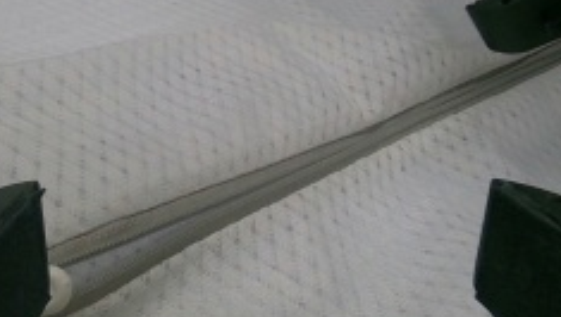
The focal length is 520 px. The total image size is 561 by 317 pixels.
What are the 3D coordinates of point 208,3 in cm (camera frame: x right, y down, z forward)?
(-3.6, -7.6, 25.5)

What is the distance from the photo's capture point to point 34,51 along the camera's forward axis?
0.20 meters

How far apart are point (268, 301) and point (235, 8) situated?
0.521 ft

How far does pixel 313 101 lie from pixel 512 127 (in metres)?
0.09

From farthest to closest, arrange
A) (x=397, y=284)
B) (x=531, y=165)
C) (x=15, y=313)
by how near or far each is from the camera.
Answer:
(x=531, y=165)
(x=397, y=284)
(x=15, y=313)

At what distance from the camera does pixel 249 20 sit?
25.1 cm

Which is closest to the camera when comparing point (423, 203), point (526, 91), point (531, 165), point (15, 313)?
point (15, 313)

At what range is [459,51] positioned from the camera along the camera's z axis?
0.776 ft

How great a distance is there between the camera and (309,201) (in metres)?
0.18

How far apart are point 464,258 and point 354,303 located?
0.04 m

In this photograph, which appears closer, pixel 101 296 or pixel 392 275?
pixel 101 296

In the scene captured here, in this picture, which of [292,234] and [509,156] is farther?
[509,156]

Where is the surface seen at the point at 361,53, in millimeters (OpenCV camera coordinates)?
(31, -42, 216)

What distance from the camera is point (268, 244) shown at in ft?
0.53

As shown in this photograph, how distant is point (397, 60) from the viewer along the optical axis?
0.22 meters

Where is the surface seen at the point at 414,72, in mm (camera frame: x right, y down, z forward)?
(52, -34, 219)

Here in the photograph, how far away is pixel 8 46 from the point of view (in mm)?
202

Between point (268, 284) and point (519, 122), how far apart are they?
13.9 centimetres

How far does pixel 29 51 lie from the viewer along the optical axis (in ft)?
0.67

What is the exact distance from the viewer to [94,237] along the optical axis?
0.14 m

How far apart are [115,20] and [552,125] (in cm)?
19.4

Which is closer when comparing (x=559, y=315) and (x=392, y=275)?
(x=559, y=315)

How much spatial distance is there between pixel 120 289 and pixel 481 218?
0.405ft
